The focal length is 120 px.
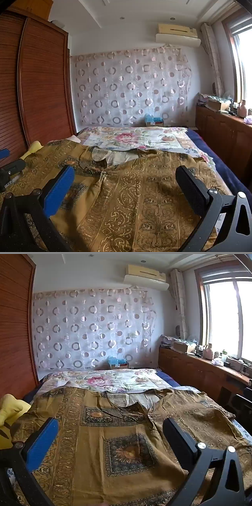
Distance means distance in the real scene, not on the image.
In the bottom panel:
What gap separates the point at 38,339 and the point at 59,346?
41.3cm

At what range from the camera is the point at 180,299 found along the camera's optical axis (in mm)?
1715

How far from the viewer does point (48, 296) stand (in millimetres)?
1396

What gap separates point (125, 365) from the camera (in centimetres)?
195.8

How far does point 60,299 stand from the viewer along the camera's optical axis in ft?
4.892

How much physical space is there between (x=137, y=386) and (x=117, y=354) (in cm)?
112.4

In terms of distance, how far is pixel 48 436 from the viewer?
76 mm

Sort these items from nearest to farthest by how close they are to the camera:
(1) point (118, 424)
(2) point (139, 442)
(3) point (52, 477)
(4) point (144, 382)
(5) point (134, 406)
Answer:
(3) point (52, 477), (2) point (139, 442), (1) point (118, 424), (5) point (134, 406), (4) point (144, 382)

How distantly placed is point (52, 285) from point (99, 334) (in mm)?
1244

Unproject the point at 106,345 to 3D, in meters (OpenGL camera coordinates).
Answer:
(-0.314, 0.575, -1.991)

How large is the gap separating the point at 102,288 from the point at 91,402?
79.79 inches

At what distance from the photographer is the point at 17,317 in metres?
0.607

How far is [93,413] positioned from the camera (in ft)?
1.033

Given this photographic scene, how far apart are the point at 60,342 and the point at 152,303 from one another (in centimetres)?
174.0

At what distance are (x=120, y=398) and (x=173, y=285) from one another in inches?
95.35

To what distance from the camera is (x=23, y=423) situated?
20.4 cm

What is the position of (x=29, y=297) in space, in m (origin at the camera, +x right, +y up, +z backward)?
(-0.871, 0.813, -0.725)

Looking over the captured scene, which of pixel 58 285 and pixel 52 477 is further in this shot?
pixel 58 285

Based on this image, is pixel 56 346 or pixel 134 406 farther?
pixel 56 346

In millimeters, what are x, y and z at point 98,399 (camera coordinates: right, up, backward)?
(-86, -62, -380)

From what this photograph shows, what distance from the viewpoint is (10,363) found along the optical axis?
0.594m

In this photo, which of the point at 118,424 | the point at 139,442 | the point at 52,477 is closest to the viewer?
the point at 52,477

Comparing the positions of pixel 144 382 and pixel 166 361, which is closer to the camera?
pixel 144 382
